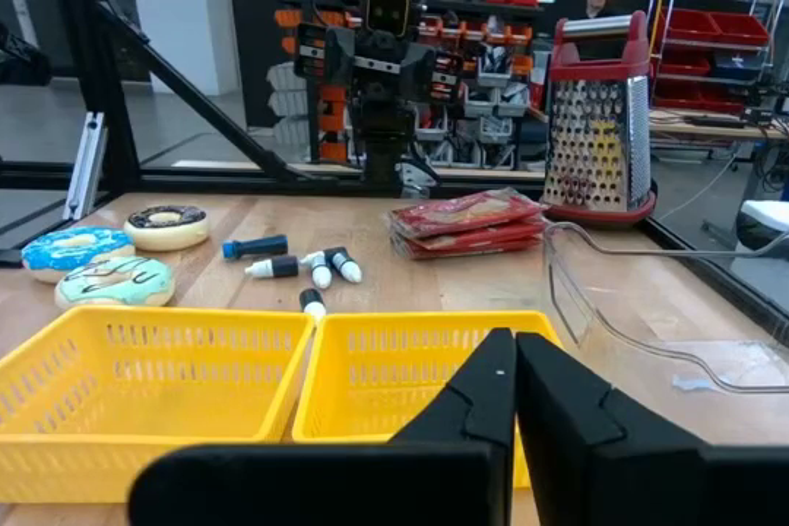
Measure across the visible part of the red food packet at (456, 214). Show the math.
True size ≈ 16.8 cm
Endpoints: (394, 227), (531, 200)
Size in the image = √((531 − 394)² + (227 − 200)²) = 140 px
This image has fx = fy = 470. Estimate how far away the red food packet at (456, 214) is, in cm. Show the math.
Distance from the camera = focal length × true size / size in the image = 470 × 16.8 / 140 = 56.4 cm
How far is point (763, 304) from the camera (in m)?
0.452
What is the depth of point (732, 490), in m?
0.035
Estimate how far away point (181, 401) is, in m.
0.304
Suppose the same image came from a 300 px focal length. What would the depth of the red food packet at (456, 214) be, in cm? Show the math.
Distance from the camera = focal length × true size / size in the image = 300 × 16.8 / 140 = 36.0 cm
